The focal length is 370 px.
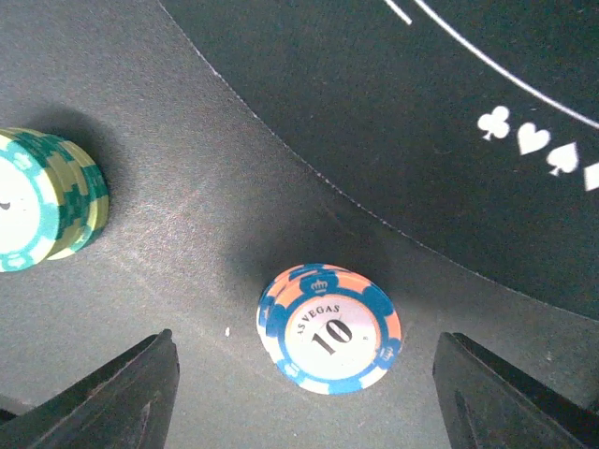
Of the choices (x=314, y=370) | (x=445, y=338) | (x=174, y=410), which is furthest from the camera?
(x=174, y=410)

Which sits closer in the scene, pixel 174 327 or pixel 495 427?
pixel 495 427

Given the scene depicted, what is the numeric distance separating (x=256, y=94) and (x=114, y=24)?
0.046 m

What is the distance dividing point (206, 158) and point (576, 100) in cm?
10.4

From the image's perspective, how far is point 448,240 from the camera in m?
0.109

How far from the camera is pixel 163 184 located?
0.377 feet

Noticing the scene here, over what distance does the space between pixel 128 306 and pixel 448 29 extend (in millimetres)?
130

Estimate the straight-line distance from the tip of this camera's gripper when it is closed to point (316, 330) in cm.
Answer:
1.3

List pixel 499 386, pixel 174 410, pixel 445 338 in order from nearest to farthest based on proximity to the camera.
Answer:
pixel 499 386 → pixel 445 338 → pixel 174 410

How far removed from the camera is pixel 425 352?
0.121 meters

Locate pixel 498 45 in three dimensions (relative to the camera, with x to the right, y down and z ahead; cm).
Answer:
(5.3, -4.7, 9.5)

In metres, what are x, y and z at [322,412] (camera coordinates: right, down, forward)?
(0.010, 0.067, 0.131)

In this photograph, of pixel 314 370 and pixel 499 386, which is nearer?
pixel 499 386

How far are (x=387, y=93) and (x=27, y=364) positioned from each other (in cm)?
15.9

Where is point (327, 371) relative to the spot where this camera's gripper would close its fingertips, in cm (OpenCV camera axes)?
(0.7, 1.1, 1.4)

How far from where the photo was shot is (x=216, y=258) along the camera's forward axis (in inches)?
4.71

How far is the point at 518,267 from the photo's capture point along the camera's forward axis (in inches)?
4.29

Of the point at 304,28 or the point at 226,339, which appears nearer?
the point at 304,28

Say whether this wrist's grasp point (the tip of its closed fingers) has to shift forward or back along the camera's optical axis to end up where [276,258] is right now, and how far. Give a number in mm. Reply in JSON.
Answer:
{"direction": "forward", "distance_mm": 22}

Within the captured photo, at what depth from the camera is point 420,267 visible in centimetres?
11.4

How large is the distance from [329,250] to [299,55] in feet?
0.188

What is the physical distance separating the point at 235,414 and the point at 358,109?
0.375 ft

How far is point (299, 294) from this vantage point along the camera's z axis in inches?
4.15

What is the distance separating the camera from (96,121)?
0.367ft

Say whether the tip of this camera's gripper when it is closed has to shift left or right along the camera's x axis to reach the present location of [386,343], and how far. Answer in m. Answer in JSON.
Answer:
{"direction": "right", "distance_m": 0.024}

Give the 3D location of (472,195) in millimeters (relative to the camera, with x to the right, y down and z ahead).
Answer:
(51, -9, 105)

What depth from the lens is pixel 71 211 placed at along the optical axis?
0.103m
